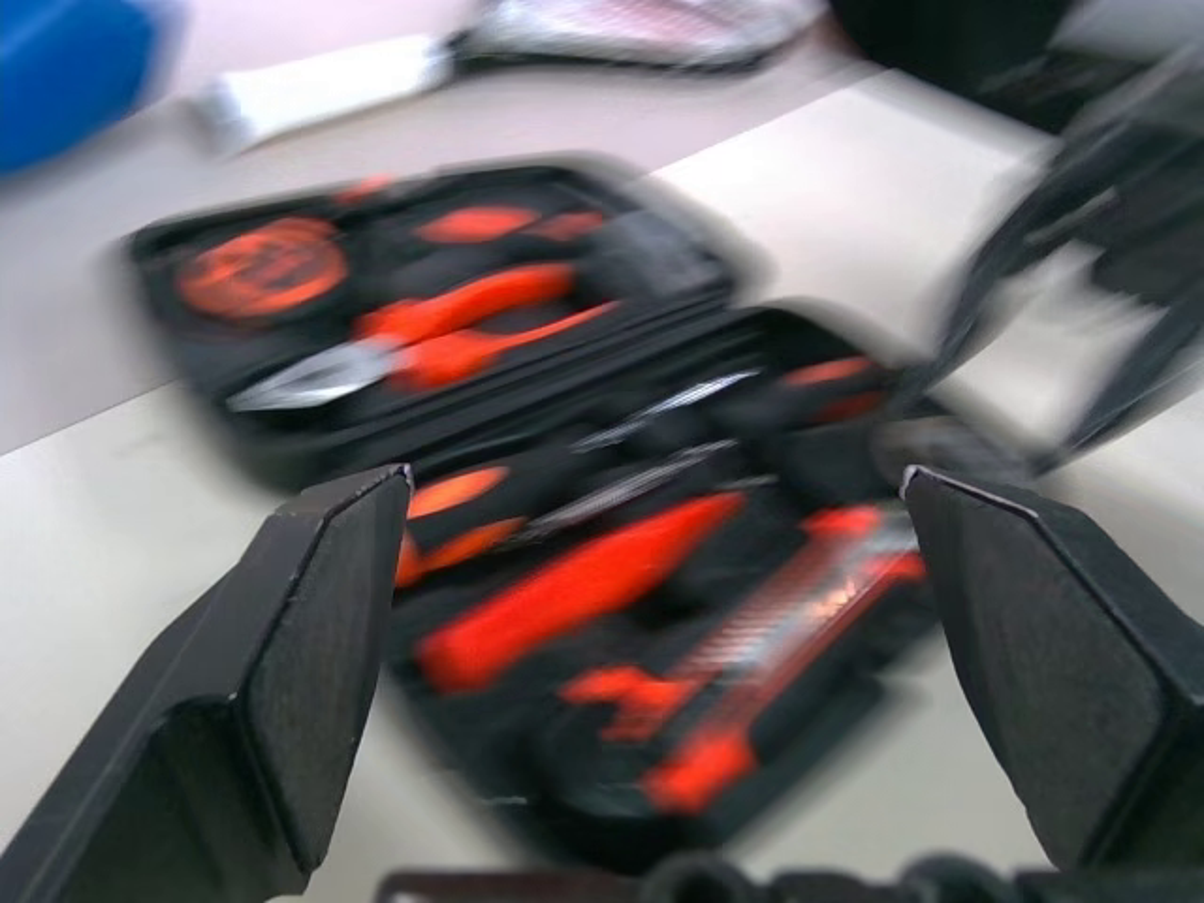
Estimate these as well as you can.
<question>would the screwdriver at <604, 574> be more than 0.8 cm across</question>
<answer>Yep</answer>
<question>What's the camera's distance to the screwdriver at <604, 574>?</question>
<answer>20.2 cm</answer>
